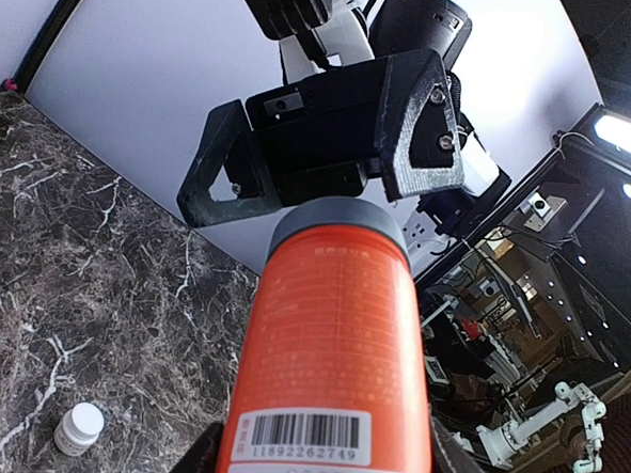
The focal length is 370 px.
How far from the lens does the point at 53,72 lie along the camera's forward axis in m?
0.554

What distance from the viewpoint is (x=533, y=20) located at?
60.8 cm

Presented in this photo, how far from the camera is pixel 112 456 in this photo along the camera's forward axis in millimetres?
265

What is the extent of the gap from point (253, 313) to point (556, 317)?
239.08 inches

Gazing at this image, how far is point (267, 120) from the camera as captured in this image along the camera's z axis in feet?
0.664

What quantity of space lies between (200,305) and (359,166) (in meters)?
0.431

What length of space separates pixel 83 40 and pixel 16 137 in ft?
0.819

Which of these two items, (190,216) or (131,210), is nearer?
(190,216)

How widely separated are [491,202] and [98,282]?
0.540 meters

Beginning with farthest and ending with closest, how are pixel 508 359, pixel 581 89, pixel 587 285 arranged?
pixel 587 285 > pixel 508 359 > pixel 581 89

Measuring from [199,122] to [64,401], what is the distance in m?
0.546

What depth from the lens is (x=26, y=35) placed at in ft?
1.498

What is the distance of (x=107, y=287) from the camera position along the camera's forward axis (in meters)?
0.417

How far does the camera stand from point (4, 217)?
340 mm

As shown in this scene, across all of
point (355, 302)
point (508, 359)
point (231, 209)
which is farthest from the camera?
point (508, 359)

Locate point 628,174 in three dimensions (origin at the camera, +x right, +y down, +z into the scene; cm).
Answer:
(63.1, -12.9, 54.4)

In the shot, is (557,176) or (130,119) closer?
(130,119)

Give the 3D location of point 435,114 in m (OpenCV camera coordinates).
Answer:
(0.053, -0.055, 0.152)

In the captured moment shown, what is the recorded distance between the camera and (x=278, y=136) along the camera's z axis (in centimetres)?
19.8

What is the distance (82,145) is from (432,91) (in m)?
0.728

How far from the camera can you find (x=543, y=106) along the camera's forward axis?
0.716 meters

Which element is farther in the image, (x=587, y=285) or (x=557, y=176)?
(x=587, y=285)

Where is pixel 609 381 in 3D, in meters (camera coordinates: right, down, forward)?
(1.956, 0.952, 1.753)
